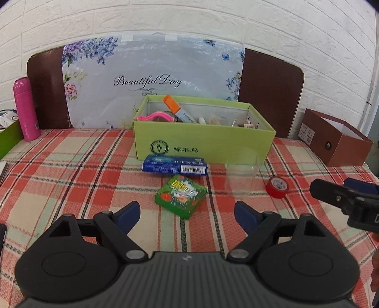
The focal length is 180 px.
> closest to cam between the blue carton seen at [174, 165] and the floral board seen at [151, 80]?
the blue carton
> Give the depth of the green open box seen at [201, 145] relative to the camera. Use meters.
0.327 meters
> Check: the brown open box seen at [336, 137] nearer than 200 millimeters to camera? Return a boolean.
false
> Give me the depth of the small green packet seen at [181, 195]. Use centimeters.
25.6 centimeters
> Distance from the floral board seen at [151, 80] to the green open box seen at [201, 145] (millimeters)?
213 millimeters
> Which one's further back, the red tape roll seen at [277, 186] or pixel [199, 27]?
pixel [199, 27]
